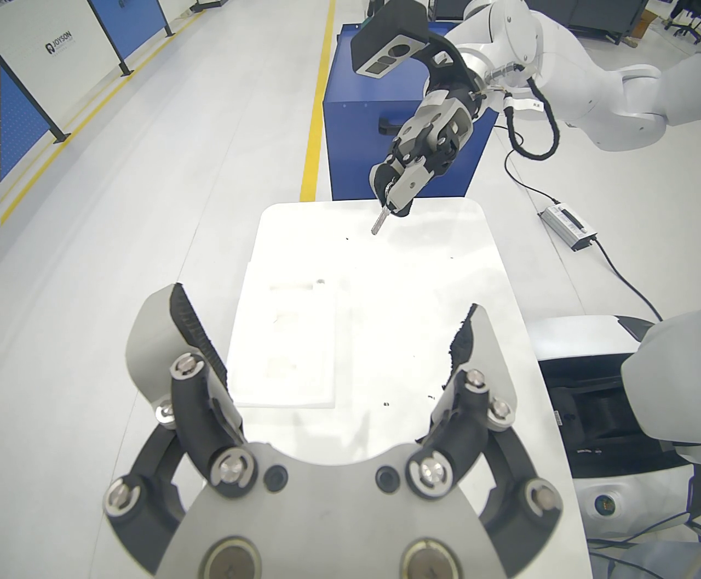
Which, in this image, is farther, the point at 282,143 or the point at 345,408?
the point at 282,143

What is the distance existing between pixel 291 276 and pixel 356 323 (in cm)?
17.5

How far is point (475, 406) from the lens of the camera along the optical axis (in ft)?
0.254

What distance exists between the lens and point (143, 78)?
9.470 feet

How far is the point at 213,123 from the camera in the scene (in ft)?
7.090

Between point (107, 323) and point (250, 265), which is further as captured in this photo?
point (107, 323)

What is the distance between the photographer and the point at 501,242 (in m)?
1.374

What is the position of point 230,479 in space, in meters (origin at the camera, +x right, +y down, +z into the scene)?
(-0.024, 0.041, 0.057)

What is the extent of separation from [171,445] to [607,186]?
2.426 metres

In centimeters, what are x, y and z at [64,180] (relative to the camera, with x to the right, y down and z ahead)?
(-221.4, -92.8, 196.3)

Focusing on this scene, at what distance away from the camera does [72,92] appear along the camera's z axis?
247.1cm

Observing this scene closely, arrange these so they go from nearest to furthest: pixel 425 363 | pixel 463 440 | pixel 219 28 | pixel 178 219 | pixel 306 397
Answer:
pixel 463 440 → pixel 306 397 → pixel 425 363 → pixel 178 219 → pixel 219 28

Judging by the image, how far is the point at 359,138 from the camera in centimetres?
66.1

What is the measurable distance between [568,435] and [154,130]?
3278 mm

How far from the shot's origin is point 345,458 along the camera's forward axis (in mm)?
422

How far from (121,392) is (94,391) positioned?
0.143 m

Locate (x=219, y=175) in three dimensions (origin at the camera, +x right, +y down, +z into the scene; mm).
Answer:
(-814, -828, 1799)

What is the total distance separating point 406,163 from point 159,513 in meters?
0.303

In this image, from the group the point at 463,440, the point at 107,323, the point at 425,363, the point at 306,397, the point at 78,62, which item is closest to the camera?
the point at 463,440

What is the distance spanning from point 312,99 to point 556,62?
2.486 metres

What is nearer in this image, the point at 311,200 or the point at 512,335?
the point at 512,335

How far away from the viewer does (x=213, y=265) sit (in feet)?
4.598

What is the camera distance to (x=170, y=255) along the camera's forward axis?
1463 millimetres
